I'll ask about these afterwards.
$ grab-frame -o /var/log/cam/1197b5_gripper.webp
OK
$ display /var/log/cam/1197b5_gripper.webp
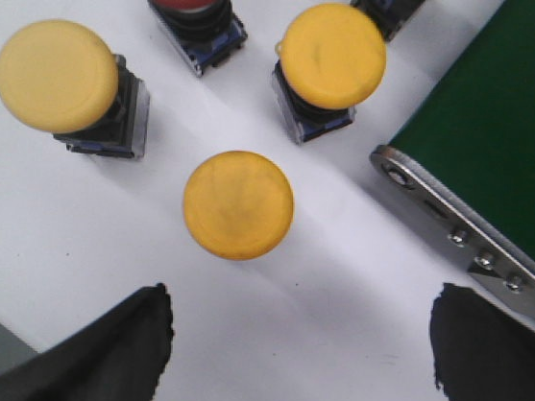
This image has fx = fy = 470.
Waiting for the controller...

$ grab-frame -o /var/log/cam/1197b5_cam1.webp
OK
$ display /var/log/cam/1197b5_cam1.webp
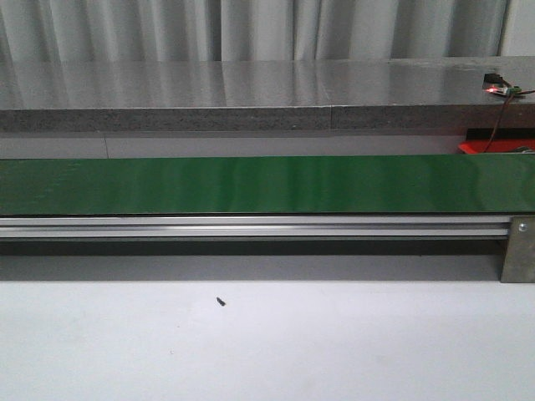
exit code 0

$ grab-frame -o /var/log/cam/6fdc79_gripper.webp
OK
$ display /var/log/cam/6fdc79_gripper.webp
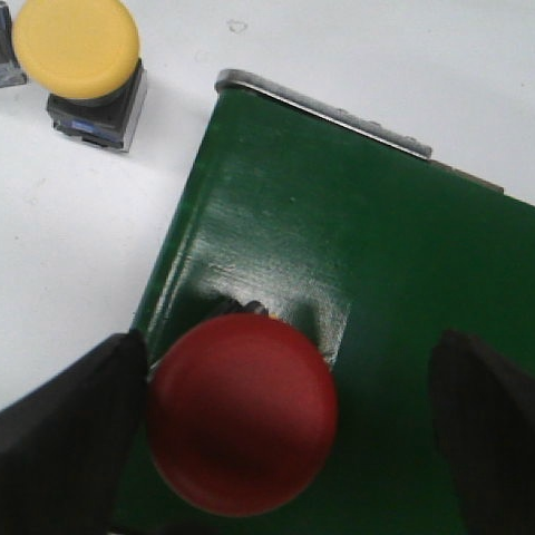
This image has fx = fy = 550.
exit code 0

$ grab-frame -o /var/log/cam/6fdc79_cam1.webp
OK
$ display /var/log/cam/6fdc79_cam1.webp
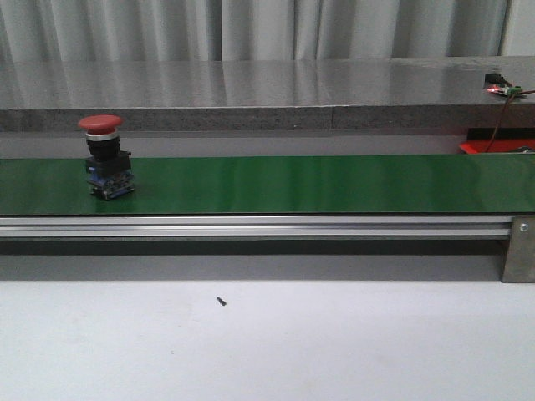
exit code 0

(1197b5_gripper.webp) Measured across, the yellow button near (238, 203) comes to 3.8 cm.
